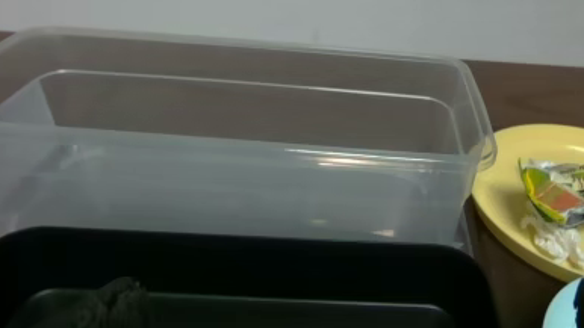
Is it point [239, 170] or point [129, 2] that's closer to the camera?
(A) point [239, 170] (B) point [129, 2]
-> A
which one is more distant point [404, 182] or point [221, 266]
(A) point [221, 266] (B) point [404, 182]
-> A
depth from camera for point [477, 35]
(A) 6.5 cm (B) 27.5 cm (C) 13.4 cm (D) 56.5 cm
-> D
How far from the camera would you say point [192, 159] is?
(A) 15.3 cm (B) 5.2 cm (C) 26.4 cm (D) 8.9 cm
-> C
Point [309, 247] is how far from the camera?
(A) 137.8 cm (B) 81.1 cm (C) 47.8 cm (D) 28.1 cm
-> D
